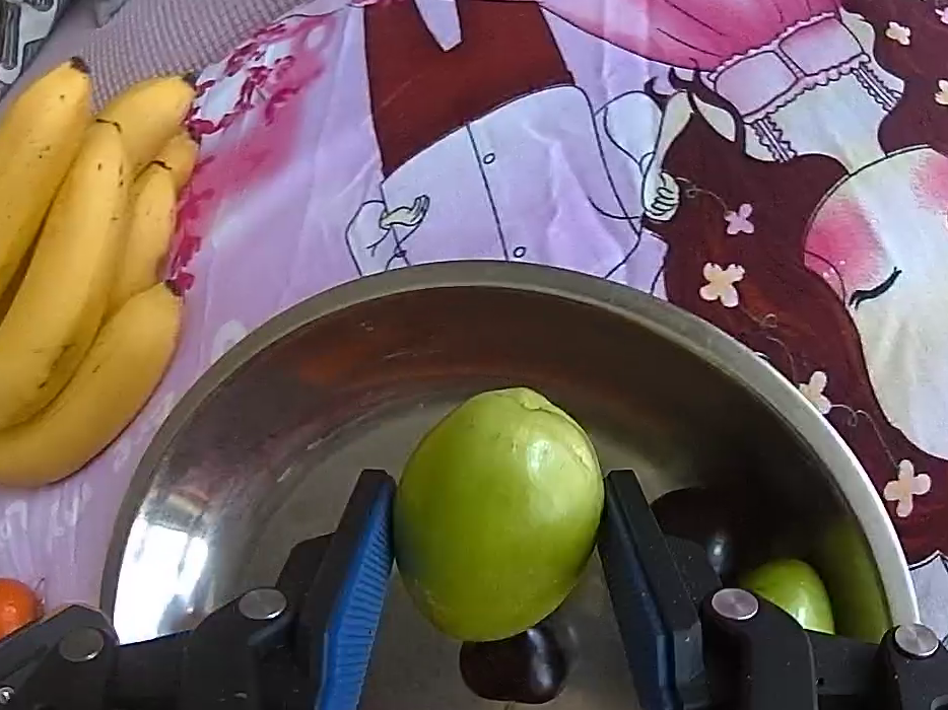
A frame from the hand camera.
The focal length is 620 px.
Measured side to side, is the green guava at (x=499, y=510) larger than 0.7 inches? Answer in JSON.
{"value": true}
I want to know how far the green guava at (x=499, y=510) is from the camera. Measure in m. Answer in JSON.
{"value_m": 0.100}
